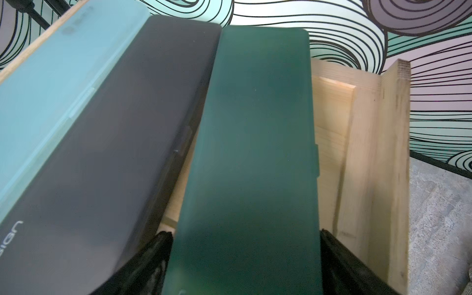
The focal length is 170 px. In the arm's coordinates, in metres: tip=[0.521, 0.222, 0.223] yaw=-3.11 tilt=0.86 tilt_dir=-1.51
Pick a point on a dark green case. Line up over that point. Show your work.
Dark green case: pixel (256, 98)
Going straight down, the gripper lands at: (240, 240)
Error right in the image ≈ 0.012 m
Error up in the image ≈ 0.086 m
Image right, in the arm's axes = (cos(yaw), sin(yaw)) = (cos(-3.11), sin(-3.11)) = (-1.000, -0.032)
Image up, in the arm's axes = (-sin(yaw), cos(yaw)) = (0.032, -1.000)
Move = error right × image right + error up × image up = 0.012 × (-1.000, -0.032) + 0.086 × (0.032, -1.000) = (-0.009, -0.086) m
Goal = tip + move = (0.521, 0.222) + (-0.009, -0.086) = (0.512, 0.136) m
Length of the move = √((-0.009)² + (-0.086)²) = 0.086 m
Lined up already (within 0.02 m)? 0.086 ≥ 0.02, so no
